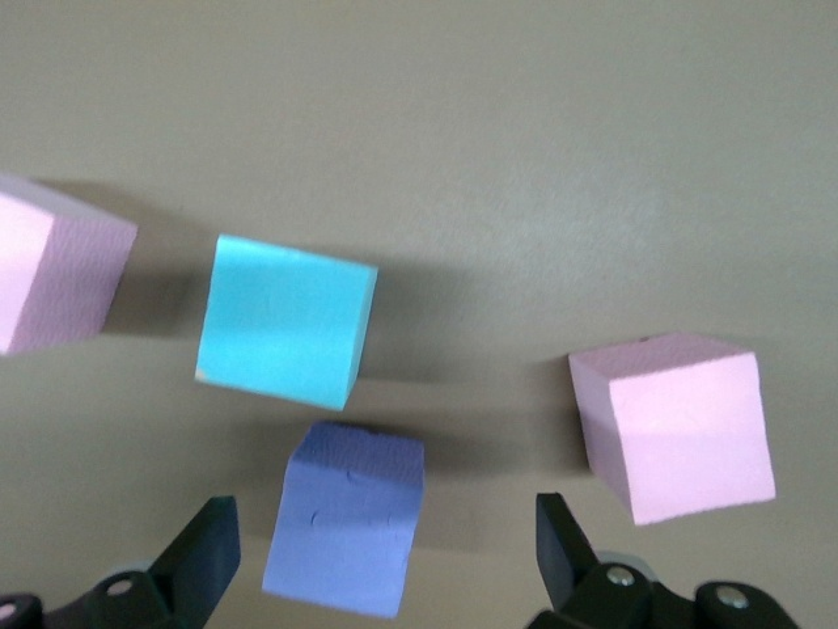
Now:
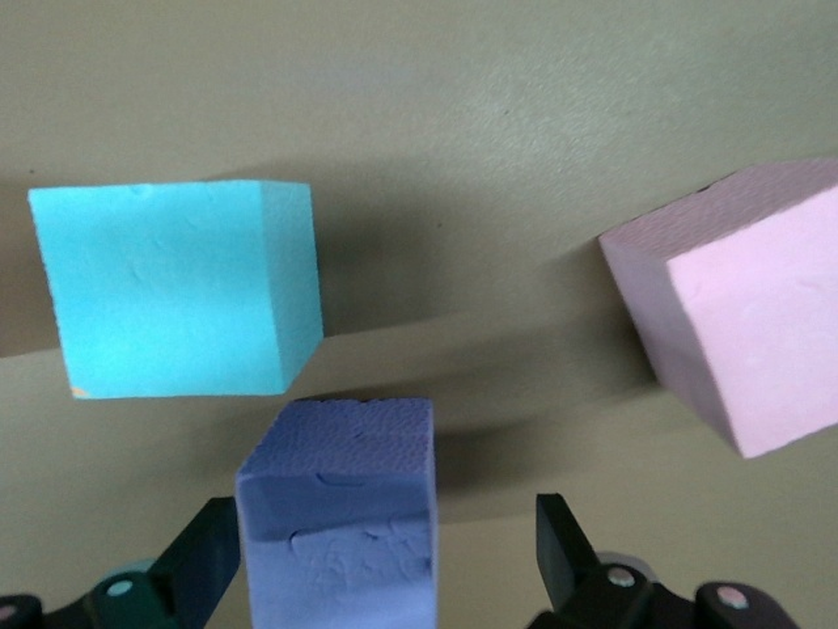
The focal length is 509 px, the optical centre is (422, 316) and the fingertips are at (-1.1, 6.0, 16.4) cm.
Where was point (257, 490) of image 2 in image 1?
[301, 474]
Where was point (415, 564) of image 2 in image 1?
[398, 556]
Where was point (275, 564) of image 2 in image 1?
[296, 532]
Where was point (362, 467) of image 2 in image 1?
[378, 475]
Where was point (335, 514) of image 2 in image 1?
[350, 504]
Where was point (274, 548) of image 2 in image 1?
[299, 519]
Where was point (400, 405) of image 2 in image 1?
[400, 442]
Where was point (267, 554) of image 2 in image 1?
[293, 523]
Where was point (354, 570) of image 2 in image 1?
[352, 550]
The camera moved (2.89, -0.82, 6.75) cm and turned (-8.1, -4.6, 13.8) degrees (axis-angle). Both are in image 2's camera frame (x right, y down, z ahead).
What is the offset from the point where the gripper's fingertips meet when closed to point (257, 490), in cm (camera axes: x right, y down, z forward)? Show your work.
In image 1: (301, 474)
Lens distortion: small
Without the rotation = (301, 474) rotated by (8.1, 4.6, -13.8) degrees = (377, 415)
Disparity in x = 377 − 257 = 120 px
Pixels from centre = 377 − 422 = -45 px
Depth = (focal length × move right − pixels from centre × move ahead) ÷ disparity = (509 × 2.89 − (-45) × 6.75) ÷ 120 = (1471.01 − (-303.75)) ÷ 120 = 1774.76 ÷ 120 = 14.8 cm
Right of the camera = (x − centre x) × depth ÷ focal length = (257 − 422) × 14.8 ÷ 509 = -4.8 cm
Down from the camera = (y − centre y) × depth ÷ focal length = (490 − 316) × 14.8 ÷ 509 = 5.1 cm
From the fingertips = (right, down, depth) − fingertips = (-4.8, 5.1, 14.8) − (-1.1, 6.0, 16.4) = (-3.7, -0.9, -1.6) cm
Between the fingers? maybe
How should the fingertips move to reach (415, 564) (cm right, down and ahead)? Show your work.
In image 1: (398, 556)
Lens distortion: small
Without the rotation = (398, 556) rotated by (8.1, 4.6, -13.8) degrees = (485, 468)
Disparity in y = 468 − 564 = -96 px
Pixels from centre = 468 − 316 = 152 px
Depth = (focal length × move down − pixels from centre × move ahead) ÷ disparity = (509 × (-0.82) − 152 × 6.75) ÷ (-96) = (-417.38 − 1026) ÷ (-96) = -1443.38 ÷ (-96) = 15.0 cm
Right of the camera = (x − centre x) × depth ÷ focal length = (415 − 422) × 15.0 ÷ 509 = -0.2 cm
Down from the camera = (y − centre y) × depth ÷ focal length = (564 − 316) × 15.0 ÷ 509 = 7.3 cm
From the fingertips = (right, down, depth) − fingertips = (-0.2, 7.3, 15.0) − (-1.1, 6.0, 16.4) = (0.9, 1.3, -1.4) cm
Between the fingers? maybe
